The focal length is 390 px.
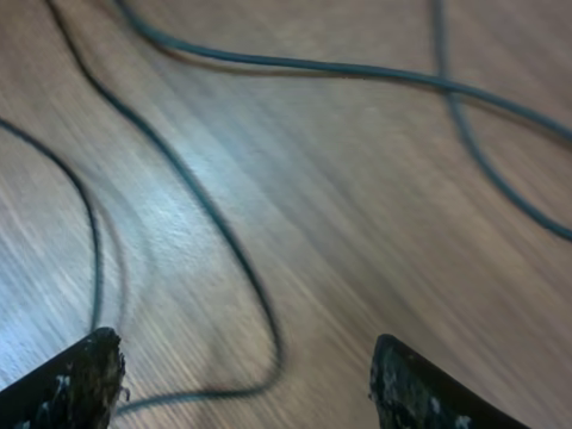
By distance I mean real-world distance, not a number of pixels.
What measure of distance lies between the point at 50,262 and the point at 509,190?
228mm

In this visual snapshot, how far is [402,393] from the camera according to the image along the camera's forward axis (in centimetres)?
8.1

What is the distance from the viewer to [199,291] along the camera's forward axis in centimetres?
18.1

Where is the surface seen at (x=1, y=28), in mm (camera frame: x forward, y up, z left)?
(193, 101, 153)

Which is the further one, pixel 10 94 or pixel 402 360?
pixel 10 94

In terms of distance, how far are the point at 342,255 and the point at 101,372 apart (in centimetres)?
12.8

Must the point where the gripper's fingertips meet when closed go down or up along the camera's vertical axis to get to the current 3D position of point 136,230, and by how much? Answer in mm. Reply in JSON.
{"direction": "up", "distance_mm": 26}

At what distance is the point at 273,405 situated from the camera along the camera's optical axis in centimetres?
17.7

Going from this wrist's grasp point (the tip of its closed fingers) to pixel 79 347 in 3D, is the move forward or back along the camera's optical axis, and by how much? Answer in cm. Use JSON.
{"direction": "back", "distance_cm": 1.8}

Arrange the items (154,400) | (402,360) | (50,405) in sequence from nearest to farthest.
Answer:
(50,405) < (402,360) < (154,400)

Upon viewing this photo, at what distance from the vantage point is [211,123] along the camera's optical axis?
194 mm

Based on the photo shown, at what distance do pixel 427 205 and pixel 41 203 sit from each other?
191 millimetres

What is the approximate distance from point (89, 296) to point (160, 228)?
0.153 ft

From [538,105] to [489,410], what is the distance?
193mm

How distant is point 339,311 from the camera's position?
0.607 feet

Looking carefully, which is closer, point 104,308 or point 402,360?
point 402,360

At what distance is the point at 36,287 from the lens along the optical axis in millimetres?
176

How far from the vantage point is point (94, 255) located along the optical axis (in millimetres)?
180

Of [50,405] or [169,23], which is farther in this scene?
[169,23]

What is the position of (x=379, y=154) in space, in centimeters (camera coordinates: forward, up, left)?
(19.8, 3.0, -4.6)

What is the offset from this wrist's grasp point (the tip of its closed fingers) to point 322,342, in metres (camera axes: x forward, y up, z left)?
(0.088, -0.026, -0.026)

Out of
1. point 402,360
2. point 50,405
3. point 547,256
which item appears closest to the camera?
point 50,405

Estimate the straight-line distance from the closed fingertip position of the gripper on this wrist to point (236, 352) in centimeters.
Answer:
9.0

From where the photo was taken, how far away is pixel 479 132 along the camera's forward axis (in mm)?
203

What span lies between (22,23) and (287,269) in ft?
0.632

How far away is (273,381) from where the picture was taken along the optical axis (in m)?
0.178

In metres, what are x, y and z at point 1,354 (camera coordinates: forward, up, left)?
(0.170, -0.067, 0.135)
